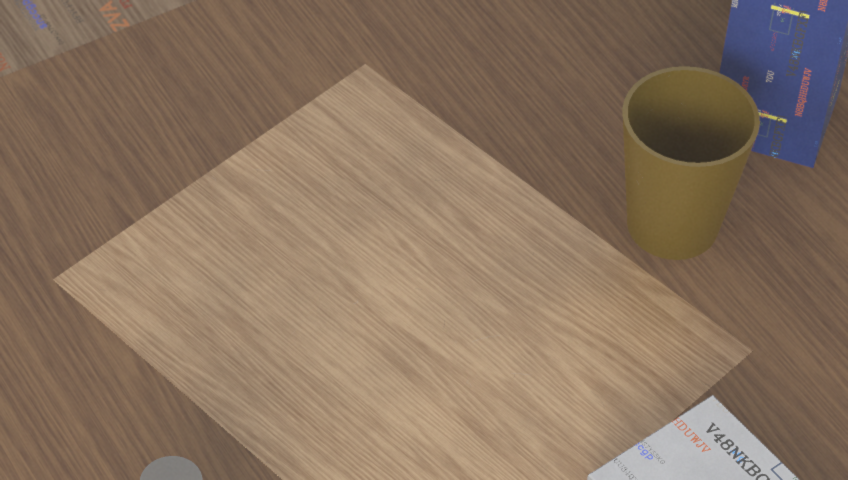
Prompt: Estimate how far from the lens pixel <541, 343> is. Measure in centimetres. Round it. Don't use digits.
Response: one hundred thirty-seven centimetres

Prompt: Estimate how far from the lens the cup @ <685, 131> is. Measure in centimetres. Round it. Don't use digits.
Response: one hundred forty-two centimetres

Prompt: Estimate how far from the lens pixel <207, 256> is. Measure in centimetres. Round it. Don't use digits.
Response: one hundred forty-one centimetres

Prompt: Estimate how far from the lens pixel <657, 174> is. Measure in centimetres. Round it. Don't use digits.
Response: one hundred thirty-five centimetres

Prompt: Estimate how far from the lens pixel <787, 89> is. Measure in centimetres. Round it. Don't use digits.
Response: one hundred forty-three centimetres

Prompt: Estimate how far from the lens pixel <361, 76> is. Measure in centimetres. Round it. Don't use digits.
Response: one hundred fifty-one centimetres

